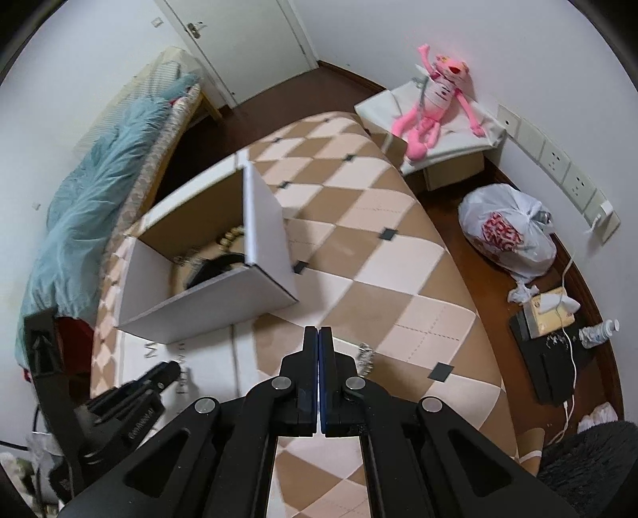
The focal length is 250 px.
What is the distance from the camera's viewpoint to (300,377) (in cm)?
8.4

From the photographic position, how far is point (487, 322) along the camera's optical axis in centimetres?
49.8

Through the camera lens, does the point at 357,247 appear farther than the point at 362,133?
No

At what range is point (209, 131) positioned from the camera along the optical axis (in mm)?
1748

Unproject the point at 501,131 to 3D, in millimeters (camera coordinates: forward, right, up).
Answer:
(457, 511, 388)

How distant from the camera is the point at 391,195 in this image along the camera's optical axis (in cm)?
22.0

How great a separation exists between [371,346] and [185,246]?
0.245 meters

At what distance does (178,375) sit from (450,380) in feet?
0.769

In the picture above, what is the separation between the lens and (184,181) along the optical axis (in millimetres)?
1415

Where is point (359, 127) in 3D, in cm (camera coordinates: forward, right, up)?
(29.9, 5.8, 20.1)

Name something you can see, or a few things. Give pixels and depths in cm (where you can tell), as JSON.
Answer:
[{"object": "pink plush toy", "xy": [431, 108], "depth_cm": 56.2}, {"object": "chain", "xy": [365, 359]}, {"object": "white plastic bag", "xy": [507, 235], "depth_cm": 40.8}]

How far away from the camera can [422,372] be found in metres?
0.146

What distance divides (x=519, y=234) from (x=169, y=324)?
614 millimetres

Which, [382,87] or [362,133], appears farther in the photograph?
[382,87]

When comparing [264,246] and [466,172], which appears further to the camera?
[466,172]

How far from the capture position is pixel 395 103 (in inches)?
27.02

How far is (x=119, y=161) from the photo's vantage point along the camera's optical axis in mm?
546

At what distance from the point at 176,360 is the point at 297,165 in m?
0.273
